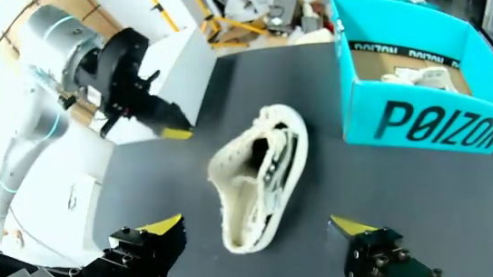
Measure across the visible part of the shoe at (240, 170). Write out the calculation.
True span ≈ 13.5 cm
Opposite edges: (212, 158), (291, 192)
Apparent span = sqrt((291 - 212)^2 + (192 - 158)^2) = 86 px
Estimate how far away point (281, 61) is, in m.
0.465
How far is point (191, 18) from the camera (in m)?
1.635
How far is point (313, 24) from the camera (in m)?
1.342
